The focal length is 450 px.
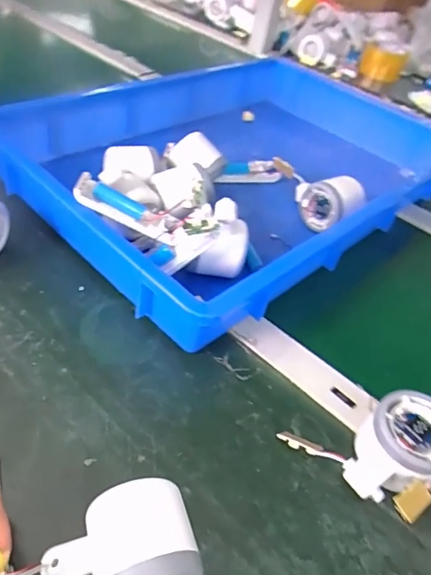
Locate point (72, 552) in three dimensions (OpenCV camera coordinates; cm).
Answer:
(-8.0, 14.8, 24.2)

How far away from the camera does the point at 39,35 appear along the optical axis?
109.1 cm

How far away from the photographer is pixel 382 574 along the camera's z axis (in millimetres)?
300

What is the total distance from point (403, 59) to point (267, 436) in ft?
3.23

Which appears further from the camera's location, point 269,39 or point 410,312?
point 269,39

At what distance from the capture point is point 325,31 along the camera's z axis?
1.06 metres

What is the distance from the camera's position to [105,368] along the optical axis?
0.37 m

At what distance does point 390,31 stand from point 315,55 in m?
0.23

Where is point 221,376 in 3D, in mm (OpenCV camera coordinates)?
(5, 77, 390)

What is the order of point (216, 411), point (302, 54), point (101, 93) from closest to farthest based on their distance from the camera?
point (216, 411) → point (101, 93) → point (302, 54)

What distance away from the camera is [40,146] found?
532mm

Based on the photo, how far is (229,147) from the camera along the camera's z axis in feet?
2.08

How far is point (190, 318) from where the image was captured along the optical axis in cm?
33.9

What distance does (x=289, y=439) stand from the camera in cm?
34.6

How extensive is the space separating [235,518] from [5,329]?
241 millimetres

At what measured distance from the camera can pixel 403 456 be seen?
1.028ft

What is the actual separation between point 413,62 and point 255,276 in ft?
3.19

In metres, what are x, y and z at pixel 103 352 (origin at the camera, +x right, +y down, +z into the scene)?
(-0.096, 0.056, 0.381)

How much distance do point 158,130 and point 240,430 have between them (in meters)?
0.47

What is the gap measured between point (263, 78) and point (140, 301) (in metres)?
0.53

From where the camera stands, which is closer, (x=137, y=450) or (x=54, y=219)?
(x=137, y=450)

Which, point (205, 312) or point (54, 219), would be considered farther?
point (54, 219)

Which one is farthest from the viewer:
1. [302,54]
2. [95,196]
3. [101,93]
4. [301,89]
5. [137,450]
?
[302,54]
